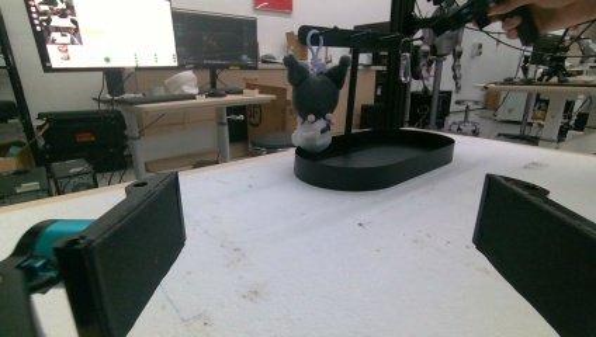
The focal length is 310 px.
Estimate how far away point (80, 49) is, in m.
1.373
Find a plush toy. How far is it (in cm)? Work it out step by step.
Pixel: (316, 87)
Edge pixels: (314, 151), (315, 73)
Apparent size = √((315 - 314)² + (151 - 73)²) = 78 px
Real size ≈ 10.4 cm
Distance from the camera = focal length · real size / apparent size = 310 · 10.4 / 78 = 41.3 cm
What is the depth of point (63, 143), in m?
2.256
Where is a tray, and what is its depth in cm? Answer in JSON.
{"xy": [395, 152], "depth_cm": 54.2}
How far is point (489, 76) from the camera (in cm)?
424.0
